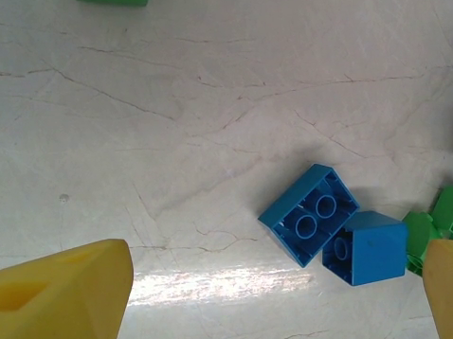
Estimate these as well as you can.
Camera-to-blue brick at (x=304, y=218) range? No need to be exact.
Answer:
Approx. 21 centimetres.
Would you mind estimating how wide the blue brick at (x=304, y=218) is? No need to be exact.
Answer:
Approx. 5 centimetres.
